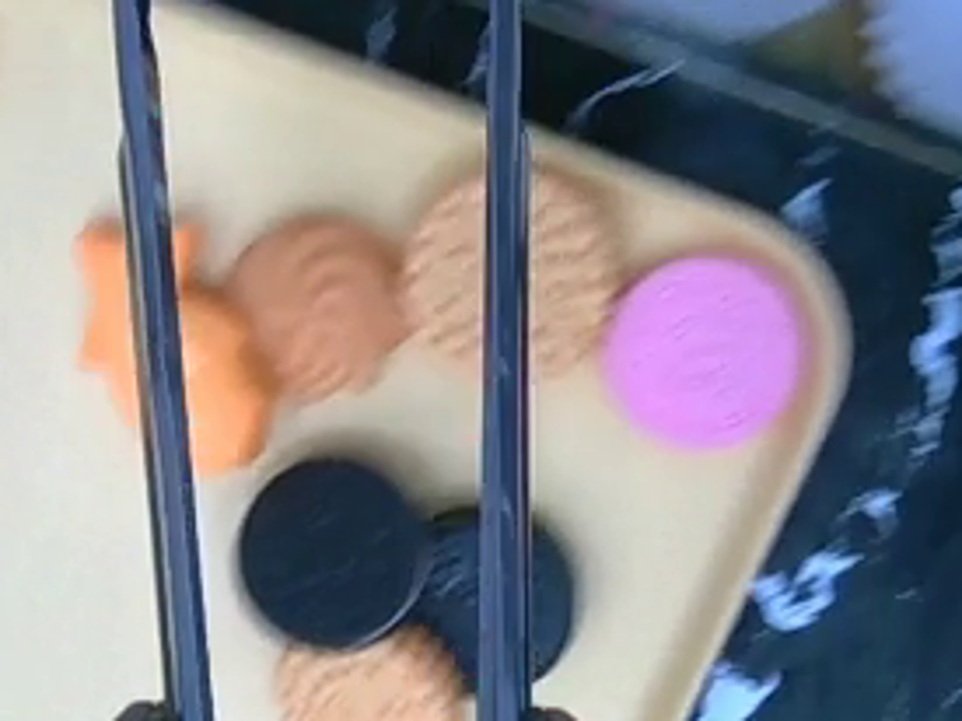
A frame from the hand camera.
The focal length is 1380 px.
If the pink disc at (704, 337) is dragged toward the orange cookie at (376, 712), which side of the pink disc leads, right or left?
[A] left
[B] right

[A] left

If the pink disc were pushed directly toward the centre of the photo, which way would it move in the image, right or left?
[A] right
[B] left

[B] left

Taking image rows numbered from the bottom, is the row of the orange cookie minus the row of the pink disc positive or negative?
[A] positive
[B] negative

[B] negative

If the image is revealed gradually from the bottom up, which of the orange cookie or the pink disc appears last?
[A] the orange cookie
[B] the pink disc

[B] the pink disc

